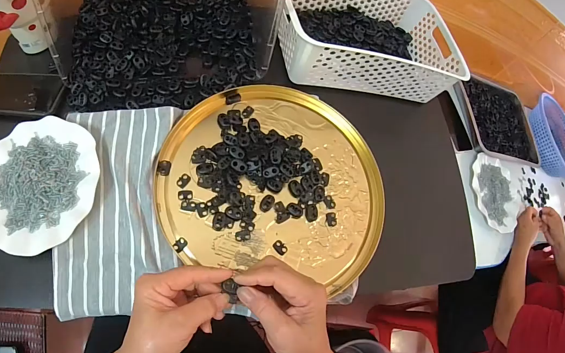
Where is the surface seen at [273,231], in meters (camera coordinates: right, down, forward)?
(-0.010, 0.068, 0.404)

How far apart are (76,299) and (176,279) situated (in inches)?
6.25

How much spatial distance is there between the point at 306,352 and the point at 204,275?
121mm

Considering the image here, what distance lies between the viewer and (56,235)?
1.049 ft

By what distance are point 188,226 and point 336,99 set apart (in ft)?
1.176

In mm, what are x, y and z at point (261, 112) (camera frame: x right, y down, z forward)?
(-28, -90, 460)

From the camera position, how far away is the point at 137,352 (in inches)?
9.30

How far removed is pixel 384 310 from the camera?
1.103 meters

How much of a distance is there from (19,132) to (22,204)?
108 mm

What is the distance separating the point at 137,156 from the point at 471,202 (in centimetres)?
66.7

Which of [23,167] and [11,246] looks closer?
[11,246]

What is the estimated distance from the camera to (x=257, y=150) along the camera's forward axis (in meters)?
0.420

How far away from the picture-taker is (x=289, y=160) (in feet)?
1.404

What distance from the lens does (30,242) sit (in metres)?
0.310

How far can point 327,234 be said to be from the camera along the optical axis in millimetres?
419

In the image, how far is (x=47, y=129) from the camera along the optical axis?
365mm

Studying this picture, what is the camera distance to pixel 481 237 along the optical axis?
0.637 m

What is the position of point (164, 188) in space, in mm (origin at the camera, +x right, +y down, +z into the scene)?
(-143, 12, 390)

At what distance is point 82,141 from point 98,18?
201mm
